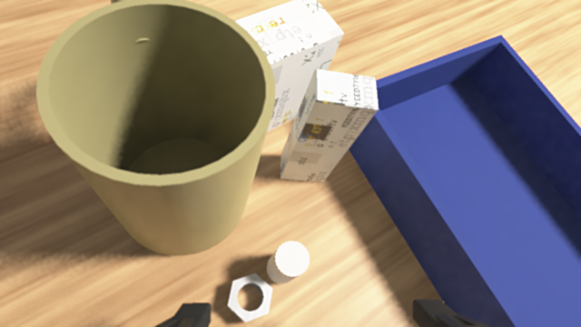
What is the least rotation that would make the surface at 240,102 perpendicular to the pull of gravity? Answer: 90 degrees
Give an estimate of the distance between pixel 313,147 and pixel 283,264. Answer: 5.6 centimetres
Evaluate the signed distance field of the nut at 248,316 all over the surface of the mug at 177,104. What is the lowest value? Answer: 2.1 centimetres
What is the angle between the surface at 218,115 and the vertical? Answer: 0 degrees
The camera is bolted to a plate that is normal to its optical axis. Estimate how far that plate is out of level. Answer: 27 degrees
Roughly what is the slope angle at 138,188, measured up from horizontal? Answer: 89 degrees
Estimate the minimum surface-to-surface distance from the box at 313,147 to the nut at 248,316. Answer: 5.6 centimetres
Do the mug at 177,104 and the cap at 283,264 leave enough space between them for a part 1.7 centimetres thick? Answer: Yes
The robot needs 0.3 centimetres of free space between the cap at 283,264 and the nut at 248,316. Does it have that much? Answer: Yes
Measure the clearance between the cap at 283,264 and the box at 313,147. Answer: 4.2 centimetres
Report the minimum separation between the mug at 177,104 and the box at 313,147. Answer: 2.0 centimetres
